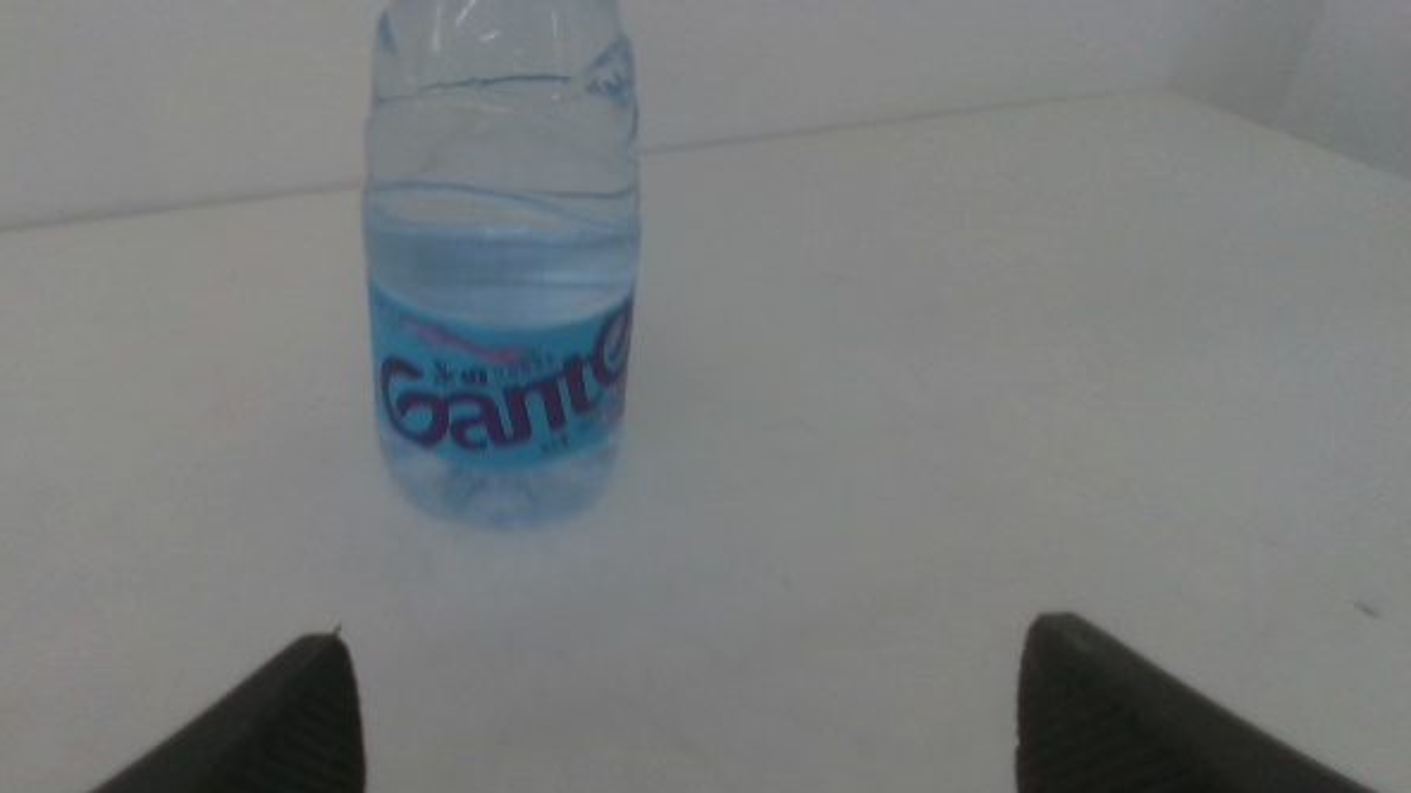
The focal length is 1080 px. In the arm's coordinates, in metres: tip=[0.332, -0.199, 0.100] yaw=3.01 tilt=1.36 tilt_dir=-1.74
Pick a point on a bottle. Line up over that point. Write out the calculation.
Bottle: at (500, 335)
Going straight down, the gripper lands: below the image
Offset right in the image ≈ -0.032 m
Offset up in the image ≈ 0.128 m
Image right, in the arm's axes = (cos(yaw), sin(yaw)) = (cos(3.01), sin(3.01)) = (-0.991, 0.131)
Image up, in the arm's axes = (-sin(yaw), cos(yaw)) = (-0.131, -0.991)
Move = offset right · image right + offset up · image up = -0.032 · (-0.991, 0.131) + 0.128 · (-0.131, -0.991) = (0.015, -0.131) m
Goal = tip + move = (0.332, -0.199) + (0.015, -0.131) = (0.347, -0.330) m
Length of the move = √(0.015² + (-0.131)²) = 0.132 m
Already lined up (within 0.02 m)? 0.132 ≥ 0.02, so no
